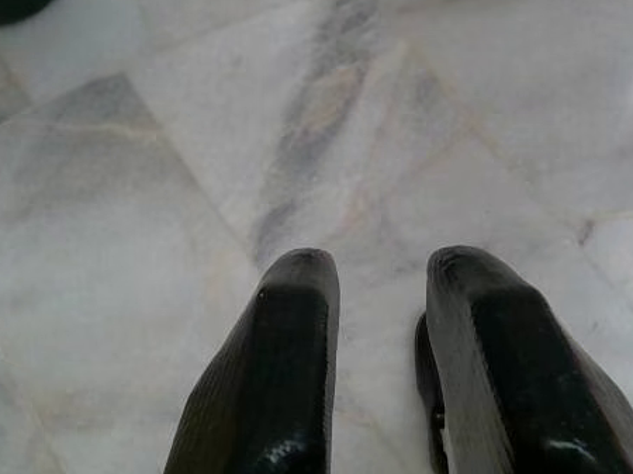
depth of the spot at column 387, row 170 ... 0.71 metres
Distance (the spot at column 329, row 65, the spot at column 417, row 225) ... 0.24 metres
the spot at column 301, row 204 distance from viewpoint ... 0.72 metres
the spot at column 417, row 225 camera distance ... 0.69 metres
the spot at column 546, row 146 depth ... 0.69 metres
